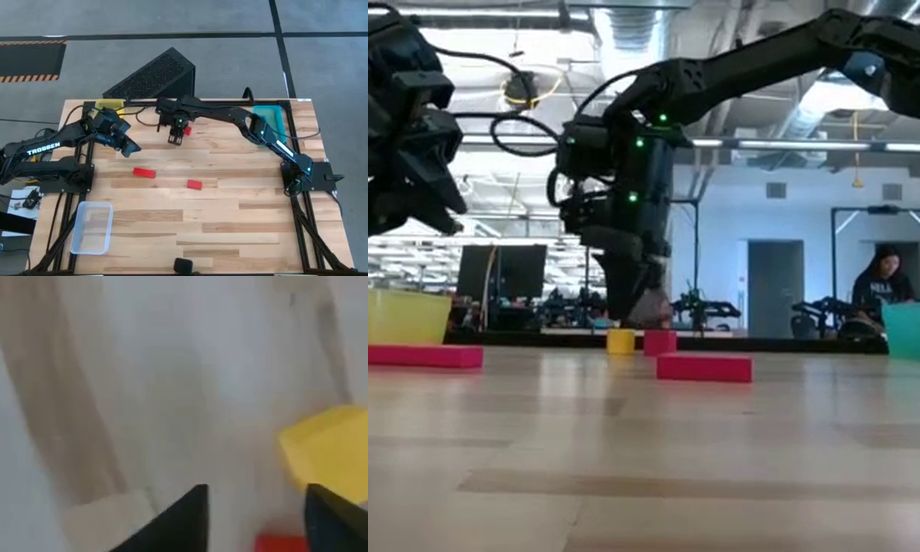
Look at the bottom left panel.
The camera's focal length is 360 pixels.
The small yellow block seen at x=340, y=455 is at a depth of twelve centimetres.
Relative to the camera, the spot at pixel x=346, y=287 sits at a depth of fourteen centimetres.
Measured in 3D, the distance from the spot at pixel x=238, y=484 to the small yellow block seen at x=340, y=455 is five centimetres.
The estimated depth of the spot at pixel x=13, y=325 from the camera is fourteen centimetres.
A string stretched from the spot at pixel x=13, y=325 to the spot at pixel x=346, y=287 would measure thirteen centimetres.
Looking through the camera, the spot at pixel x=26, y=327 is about fourteen centimetres away.
